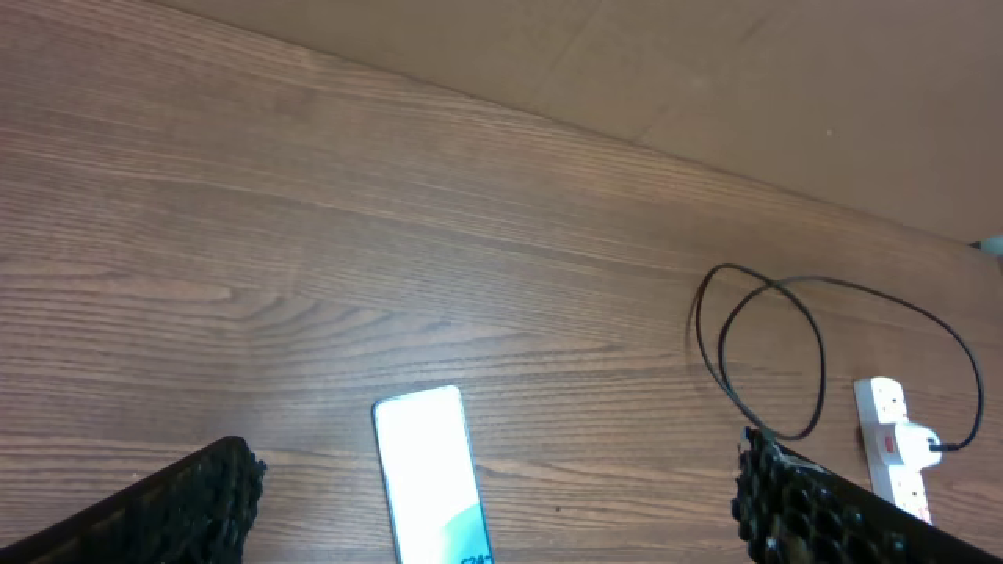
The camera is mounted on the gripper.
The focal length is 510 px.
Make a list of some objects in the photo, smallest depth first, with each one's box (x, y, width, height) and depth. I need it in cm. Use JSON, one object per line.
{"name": "white smartphone", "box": [373, 385, 121, 179], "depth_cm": 41.6}
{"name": "white power strip", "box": [854, 376, 78, 149], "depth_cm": 62.4}

